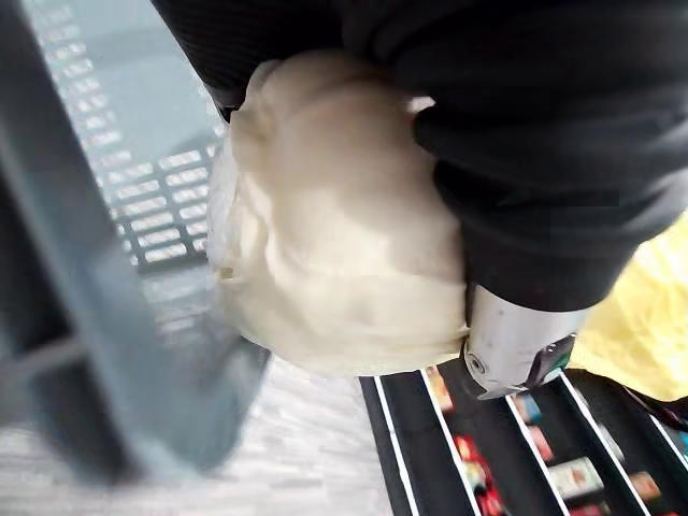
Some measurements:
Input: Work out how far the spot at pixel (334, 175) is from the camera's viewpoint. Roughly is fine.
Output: The spot at pixel (334, 175) lies at roughly 9 centimetres from the camera.
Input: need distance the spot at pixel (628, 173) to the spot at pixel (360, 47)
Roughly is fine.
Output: The spot at pixel (628, 173) and the spot at pixel (360, 47) are 8 centimetres apart.
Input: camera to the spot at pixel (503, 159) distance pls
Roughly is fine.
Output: The camera is separated from the spot at pixel (503, 159) by 6 centimetres.
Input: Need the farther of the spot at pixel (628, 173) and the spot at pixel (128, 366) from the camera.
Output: Comparing how far the spot at pixel (628, 173) and the spot at pixel (128, 366) are from the camera, the farther is the spot at pixel (128, 366).
